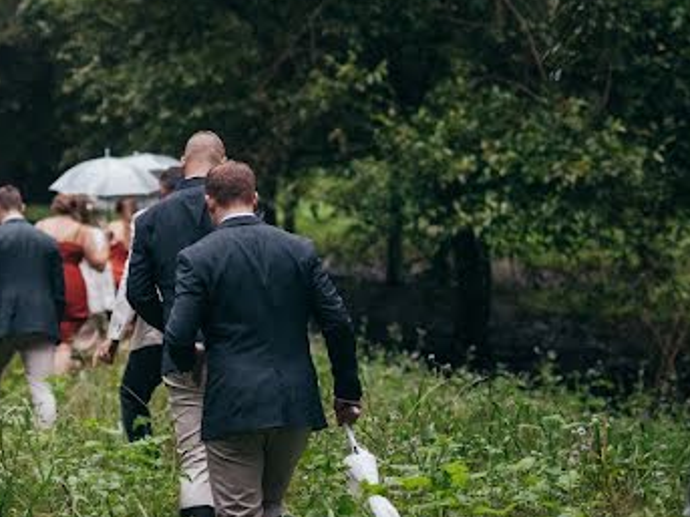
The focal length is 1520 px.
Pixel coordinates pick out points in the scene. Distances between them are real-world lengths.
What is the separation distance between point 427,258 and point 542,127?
17.6ft

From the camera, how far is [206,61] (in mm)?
20122

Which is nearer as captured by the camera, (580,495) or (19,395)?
(580,495)

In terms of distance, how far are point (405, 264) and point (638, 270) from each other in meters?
6.55

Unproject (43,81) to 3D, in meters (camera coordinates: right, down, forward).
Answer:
(-6.64, -3.91, 33.04)

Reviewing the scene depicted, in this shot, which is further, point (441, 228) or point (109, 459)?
point (441, 228)

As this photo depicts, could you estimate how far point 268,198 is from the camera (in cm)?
2112

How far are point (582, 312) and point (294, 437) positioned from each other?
17.6m

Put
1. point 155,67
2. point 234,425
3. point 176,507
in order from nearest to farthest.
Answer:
point 234,425, point 176,507, point 155,67

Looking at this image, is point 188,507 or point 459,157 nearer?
point 188,507

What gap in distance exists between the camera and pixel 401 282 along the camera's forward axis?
26151 millimetres

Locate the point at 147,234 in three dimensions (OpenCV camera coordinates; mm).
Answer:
(-1015, -125, 7781)

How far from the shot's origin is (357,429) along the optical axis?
30.9 feet

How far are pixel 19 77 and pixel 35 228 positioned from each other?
2248cm

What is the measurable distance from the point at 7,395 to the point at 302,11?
31.3 feet

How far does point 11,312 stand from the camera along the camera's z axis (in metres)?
10.2

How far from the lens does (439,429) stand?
31.2 ft

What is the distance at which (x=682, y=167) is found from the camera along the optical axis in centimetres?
1878

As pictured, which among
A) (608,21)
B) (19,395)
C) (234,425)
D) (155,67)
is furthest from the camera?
(155,67)

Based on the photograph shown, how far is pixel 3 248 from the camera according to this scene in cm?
1024

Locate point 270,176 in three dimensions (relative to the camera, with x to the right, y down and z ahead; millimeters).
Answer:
(-1007, -1110, 20497)

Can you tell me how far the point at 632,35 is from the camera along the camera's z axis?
685 inches

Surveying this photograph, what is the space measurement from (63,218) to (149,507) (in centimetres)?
598
